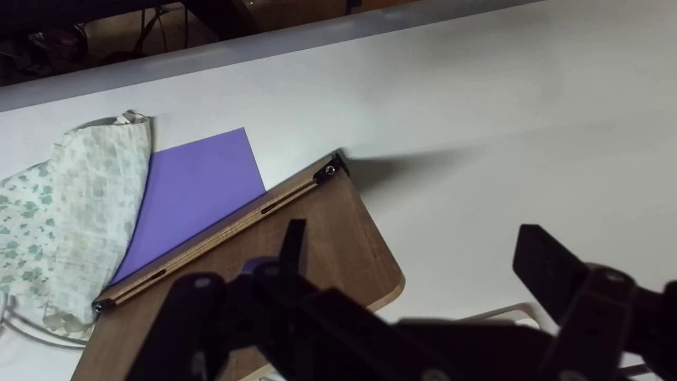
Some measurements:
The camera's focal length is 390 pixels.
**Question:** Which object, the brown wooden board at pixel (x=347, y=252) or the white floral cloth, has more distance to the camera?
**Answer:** white floral cloth

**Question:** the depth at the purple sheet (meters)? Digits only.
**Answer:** 0.55

